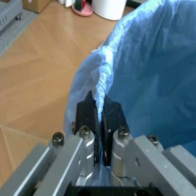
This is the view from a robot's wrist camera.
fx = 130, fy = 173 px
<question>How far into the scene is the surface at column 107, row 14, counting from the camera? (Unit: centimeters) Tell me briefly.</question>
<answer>I'd say 130.3 centimeters.</answer>
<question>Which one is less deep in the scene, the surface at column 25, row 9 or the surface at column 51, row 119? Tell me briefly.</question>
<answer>That would be the surface at column 51, row 119.</answer>
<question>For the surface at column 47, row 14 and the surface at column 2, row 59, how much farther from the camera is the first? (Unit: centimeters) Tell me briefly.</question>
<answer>41.3 centimeters, approximately.</answer>
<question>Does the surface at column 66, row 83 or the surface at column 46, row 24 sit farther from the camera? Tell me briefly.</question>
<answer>The farther one is the surface at column 46, row 24.</answer>
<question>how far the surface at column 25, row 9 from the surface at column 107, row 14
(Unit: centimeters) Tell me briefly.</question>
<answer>Best guess: 74.1 centimeters.</answer>
